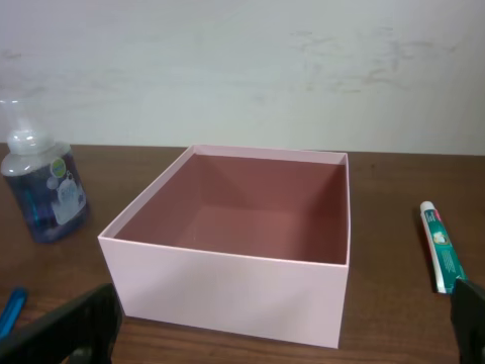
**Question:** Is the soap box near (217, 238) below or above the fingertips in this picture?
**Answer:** The soap box near (217, 238) appears above the fingertips in the picture.

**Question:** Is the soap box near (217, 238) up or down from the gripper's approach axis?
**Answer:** Move down.

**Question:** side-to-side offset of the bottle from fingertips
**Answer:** 26.5 cm left, approximately.

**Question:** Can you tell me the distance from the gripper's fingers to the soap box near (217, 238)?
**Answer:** Approximately 31.3 cm.

